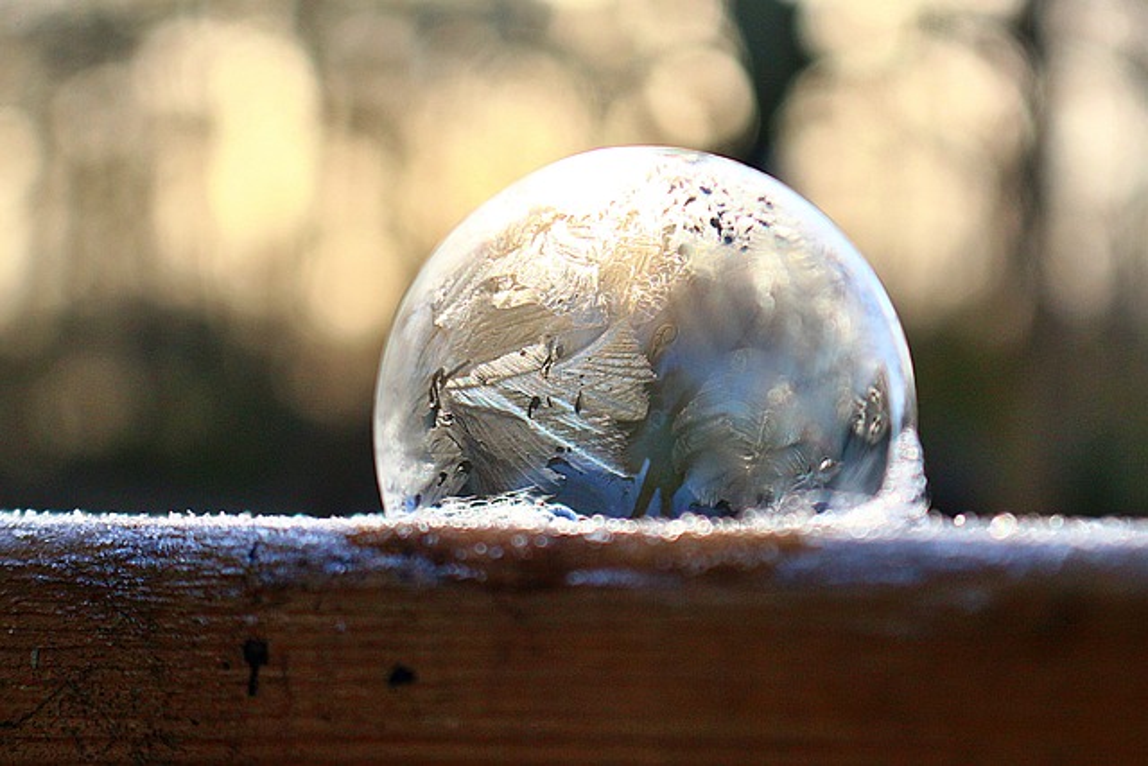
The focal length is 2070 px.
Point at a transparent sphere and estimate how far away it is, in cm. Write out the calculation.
Location: (644, 352)
Edge pixels: (386, 352), (903, 347)
Apparent size = √((903 - 386)² + (352 - 347)²) = 517 px
Real size ≈ 5.8 cm
Distance = focal length · real size / apparent size = 2070 · 5.8 / 517 = 23.2 cm
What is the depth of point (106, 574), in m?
0.17
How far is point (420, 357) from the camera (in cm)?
24.1
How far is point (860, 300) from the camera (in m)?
0.24
